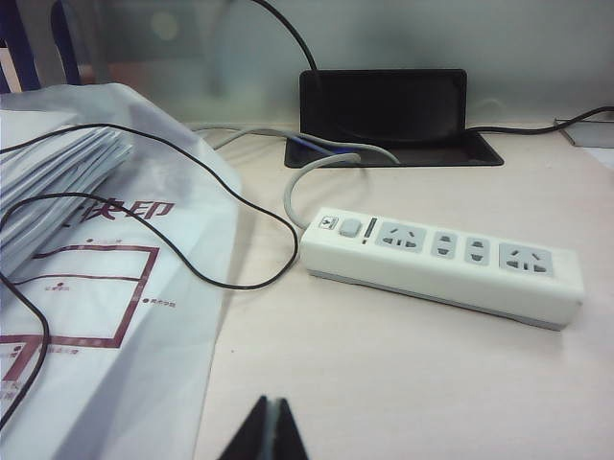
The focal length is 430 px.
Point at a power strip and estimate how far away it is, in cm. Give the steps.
Pixel: (528, 283)
Edge pixels: (301, 243), (583, 293)
Apparent span = √((583 - 301)² + (293 - 243)²) = 286 px
Actual span ≈ 19.0 cm
Distance from the camera = focal length × actual span / apparent span = 430 × 19.0 / 286 = 28.6 cm
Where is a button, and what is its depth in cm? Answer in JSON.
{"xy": [350, 227], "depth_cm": 34.1}
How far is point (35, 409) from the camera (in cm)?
22.0
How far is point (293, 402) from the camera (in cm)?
25.3
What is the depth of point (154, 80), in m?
0.611
